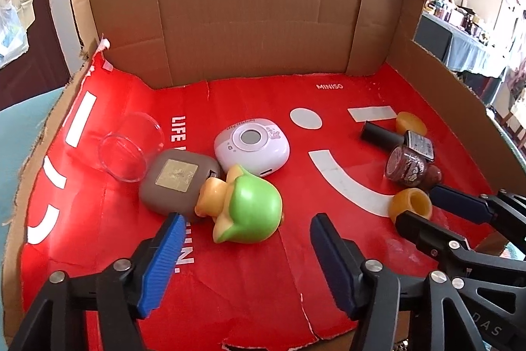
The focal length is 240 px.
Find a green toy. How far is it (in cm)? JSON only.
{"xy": [245, 205], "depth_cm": 12.0}
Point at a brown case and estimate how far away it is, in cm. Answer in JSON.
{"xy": [174, 180], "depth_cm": 14.8}
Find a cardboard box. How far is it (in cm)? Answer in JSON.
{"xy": [182, 22], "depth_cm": 20.1}
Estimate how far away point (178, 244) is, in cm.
10.3
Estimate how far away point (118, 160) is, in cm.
16.1
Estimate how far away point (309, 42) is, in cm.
24.1
